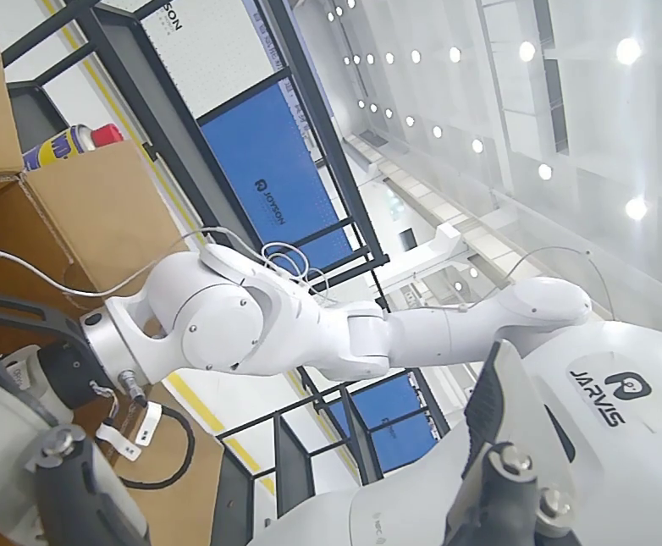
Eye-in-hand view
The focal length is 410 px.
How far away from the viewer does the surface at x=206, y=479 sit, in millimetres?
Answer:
The depth is 386mm.
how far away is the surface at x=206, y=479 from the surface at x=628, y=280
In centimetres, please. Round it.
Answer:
610cm or so.
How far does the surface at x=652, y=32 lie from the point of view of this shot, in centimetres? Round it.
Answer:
That's 434cm.
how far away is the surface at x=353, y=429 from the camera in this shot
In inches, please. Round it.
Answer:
Its depth is about 63in.
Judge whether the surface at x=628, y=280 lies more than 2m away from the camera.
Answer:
yes
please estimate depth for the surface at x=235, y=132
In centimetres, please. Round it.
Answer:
Depth: 280cm.
